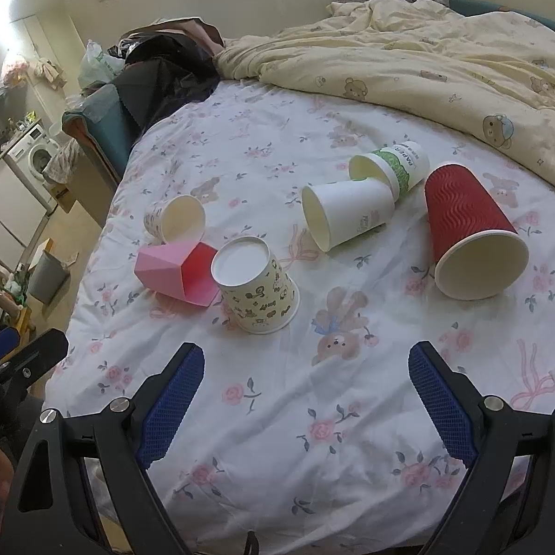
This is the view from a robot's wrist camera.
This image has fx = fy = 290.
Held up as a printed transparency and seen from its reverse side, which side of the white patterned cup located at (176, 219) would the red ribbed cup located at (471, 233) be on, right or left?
left
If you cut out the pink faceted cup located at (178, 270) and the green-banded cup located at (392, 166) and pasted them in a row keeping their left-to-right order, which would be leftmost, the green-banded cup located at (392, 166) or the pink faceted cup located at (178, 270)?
the pink faceted cup
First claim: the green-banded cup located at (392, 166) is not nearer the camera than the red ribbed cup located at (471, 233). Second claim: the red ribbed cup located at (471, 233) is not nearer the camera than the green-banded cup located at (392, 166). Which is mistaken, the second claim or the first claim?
the second claim
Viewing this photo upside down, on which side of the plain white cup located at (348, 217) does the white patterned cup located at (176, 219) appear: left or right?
right
